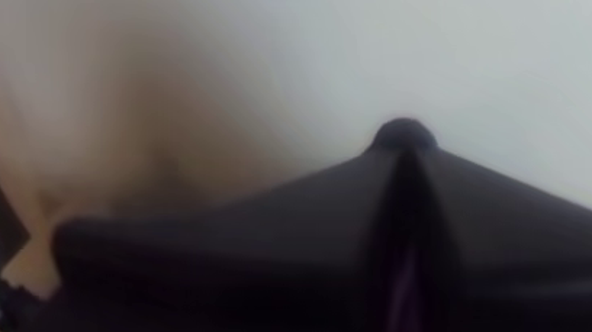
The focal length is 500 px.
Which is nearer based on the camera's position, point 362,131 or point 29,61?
point 362,131

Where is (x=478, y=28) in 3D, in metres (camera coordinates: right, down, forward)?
(0.175, -0.131, 0.444)

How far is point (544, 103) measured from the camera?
463mm

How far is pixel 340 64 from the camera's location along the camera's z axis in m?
0.55

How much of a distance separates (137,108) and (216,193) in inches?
7.32

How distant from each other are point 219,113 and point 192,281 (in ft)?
2.16

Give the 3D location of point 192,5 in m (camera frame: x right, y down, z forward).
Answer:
(-0.135, -0.192, 0.594)

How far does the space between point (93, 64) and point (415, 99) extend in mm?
542

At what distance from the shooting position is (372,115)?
0.57 metres

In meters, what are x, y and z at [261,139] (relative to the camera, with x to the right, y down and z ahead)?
(-0.046, -0.034, 0.682)

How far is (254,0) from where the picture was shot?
545mm

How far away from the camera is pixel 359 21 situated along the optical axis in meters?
0.50

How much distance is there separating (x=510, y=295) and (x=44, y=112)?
3.631 feet

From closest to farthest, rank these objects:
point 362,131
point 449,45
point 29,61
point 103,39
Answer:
point 449,45 → point 362,131 → point 103,39 → point 29,61

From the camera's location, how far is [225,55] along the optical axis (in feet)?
2.03

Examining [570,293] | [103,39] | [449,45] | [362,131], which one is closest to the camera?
[570,293]

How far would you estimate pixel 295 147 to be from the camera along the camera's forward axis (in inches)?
26.02

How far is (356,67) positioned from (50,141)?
818 mm

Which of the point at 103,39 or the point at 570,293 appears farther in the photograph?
the point at 103,39

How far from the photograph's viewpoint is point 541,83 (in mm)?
450

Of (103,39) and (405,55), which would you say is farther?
(103,39)

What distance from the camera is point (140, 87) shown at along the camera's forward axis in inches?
29.34

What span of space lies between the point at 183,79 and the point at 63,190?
0.68m
